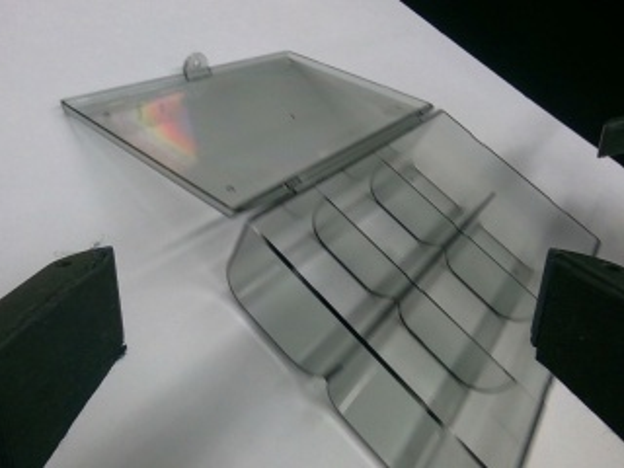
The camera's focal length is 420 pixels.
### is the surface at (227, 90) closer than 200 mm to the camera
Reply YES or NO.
NO

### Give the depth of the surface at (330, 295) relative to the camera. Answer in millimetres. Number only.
206

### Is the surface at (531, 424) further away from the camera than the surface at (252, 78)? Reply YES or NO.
NO

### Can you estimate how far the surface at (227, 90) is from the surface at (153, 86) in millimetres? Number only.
48

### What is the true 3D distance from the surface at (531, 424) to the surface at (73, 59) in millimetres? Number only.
313

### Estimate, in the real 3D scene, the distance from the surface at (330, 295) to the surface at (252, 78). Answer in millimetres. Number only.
171

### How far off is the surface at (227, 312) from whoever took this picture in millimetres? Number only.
180

